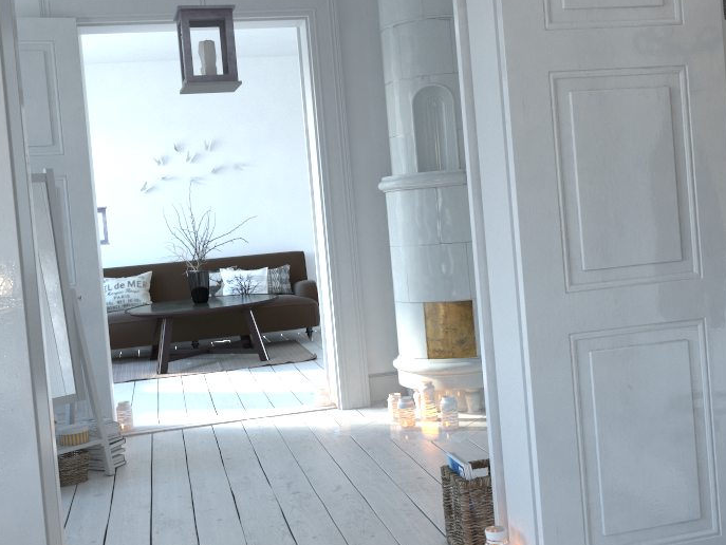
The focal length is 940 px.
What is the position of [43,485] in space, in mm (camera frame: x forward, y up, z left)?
(2370, -529, 793)

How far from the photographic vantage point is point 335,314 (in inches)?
219

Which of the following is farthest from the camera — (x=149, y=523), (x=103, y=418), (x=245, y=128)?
(x=245, y=128)

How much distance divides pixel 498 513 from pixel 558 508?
38 cm

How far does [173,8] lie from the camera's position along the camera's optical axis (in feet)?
17.3

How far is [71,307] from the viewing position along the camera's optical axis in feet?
15.1

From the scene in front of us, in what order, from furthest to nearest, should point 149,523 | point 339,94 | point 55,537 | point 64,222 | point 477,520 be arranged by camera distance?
point 339,94, point 64,222, point 149,523, point 477,520, point 55,537

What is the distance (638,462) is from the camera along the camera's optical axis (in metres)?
2.62

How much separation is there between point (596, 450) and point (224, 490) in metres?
2.01

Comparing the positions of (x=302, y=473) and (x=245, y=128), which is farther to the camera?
(x=245, y=128)

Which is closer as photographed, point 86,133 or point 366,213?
point 86,133

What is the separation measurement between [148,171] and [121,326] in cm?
174

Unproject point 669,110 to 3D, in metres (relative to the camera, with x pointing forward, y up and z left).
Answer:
(2.60, 0.46, -0.86)

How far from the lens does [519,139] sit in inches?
98.7

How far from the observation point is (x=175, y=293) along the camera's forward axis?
9.01 metres

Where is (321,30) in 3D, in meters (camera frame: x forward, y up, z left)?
(5.46, 1.42, 0.24)

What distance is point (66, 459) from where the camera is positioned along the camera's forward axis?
4.39m

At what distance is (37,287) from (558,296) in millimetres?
1426

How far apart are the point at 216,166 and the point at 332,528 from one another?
6334 mm

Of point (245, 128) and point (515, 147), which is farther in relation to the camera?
point (245, 128)

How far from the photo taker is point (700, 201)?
2631 millimetres

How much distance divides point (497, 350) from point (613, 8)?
40.9 inches

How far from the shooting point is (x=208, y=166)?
30.6 feet
